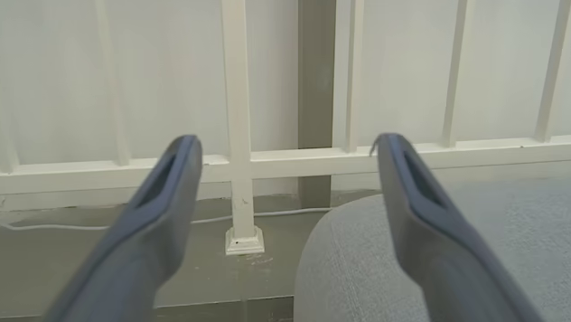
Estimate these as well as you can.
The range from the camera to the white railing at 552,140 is 84.6 centimeters.
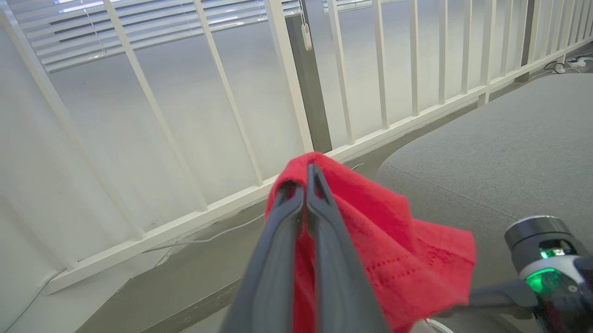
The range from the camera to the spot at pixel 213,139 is 89.6 centimeters.
